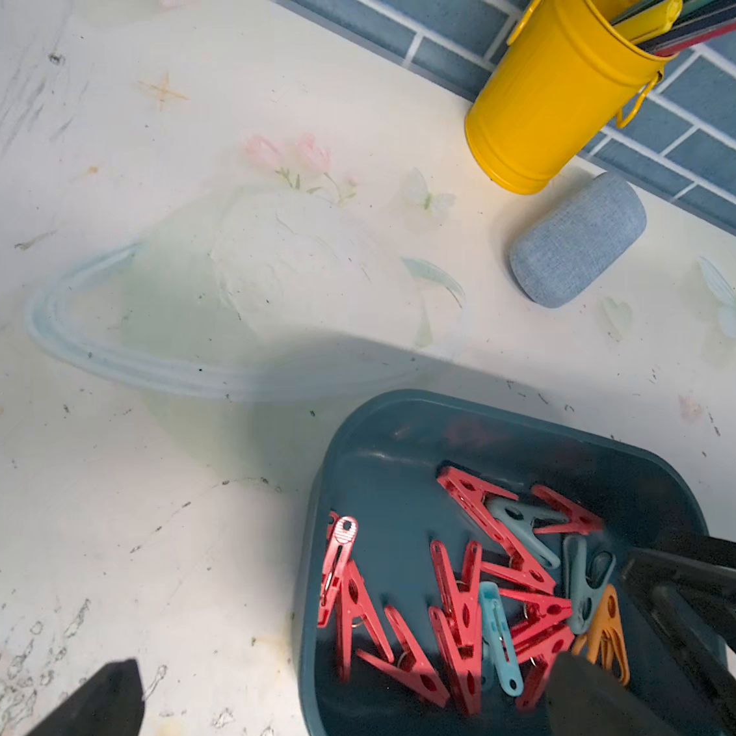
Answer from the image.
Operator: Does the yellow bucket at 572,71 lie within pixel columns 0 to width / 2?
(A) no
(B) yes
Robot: (A)
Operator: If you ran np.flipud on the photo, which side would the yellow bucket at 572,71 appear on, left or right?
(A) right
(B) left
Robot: (A)
